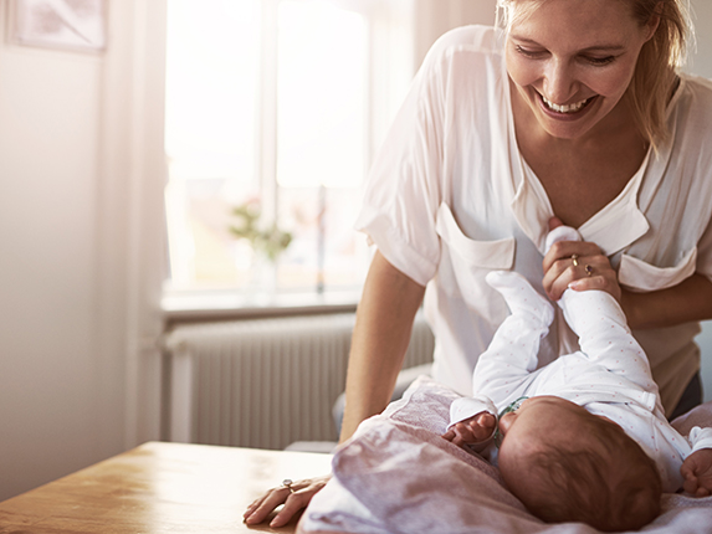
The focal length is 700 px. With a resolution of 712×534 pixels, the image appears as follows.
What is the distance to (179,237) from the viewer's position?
326cm

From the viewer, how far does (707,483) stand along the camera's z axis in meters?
0.88

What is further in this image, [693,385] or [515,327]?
[693,385]

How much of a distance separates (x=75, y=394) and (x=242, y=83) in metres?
1.66

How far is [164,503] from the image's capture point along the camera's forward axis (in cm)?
98

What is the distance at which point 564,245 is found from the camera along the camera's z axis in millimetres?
1102

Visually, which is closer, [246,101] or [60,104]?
[60,104]

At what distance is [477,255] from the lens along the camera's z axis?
114 centimetres

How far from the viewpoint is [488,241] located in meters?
1.15

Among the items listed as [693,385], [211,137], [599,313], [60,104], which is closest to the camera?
[599,313]

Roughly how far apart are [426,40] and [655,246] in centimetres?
259

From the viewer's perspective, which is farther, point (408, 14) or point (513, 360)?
point (408, 14)

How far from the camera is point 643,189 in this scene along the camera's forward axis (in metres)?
1.14

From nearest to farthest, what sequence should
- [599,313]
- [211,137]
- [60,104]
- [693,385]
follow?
1. [599,313]
2. [693,385]
3. [60,104]
4. [211,137]

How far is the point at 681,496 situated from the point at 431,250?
509mm

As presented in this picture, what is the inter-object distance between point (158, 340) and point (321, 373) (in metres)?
0.75

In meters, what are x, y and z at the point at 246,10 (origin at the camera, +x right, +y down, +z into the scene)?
(-0.54, -1.26, 3.41)

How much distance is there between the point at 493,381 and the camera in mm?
1131

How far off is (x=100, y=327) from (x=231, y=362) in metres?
0.56

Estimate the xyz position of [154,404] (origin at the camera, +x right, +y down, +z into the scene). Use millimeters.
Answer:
(-838, 571, 2873)

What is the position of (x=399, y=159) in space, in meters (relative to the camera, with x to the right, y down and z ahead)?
(0.07, -0.18, 1.21)

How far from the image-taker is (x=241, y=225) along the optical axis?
320cm

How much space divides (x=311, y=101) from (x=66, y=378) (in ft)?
5.88
